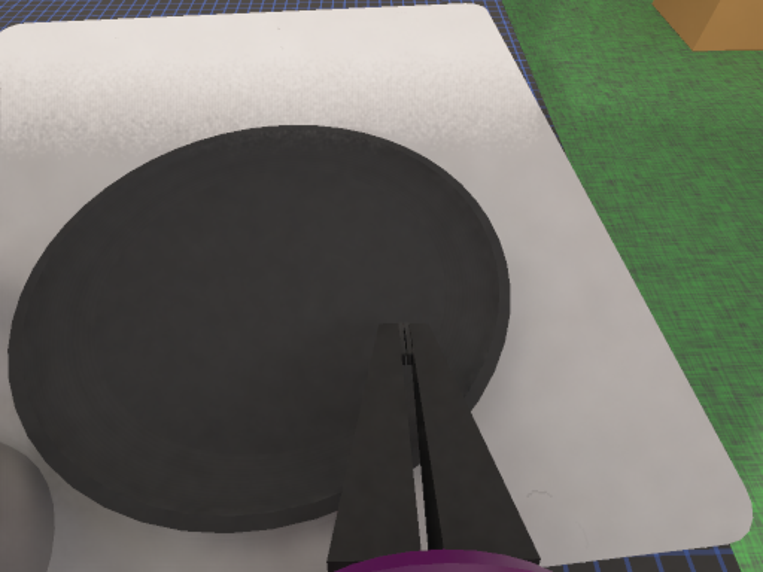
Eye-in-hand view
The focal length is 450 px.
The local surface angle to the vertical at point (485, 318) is 58 deg.
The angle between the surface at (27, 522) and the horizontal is 90 deg.
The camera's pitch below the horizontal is 54 deg.
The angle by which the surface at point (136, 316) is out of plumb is 90 deg.
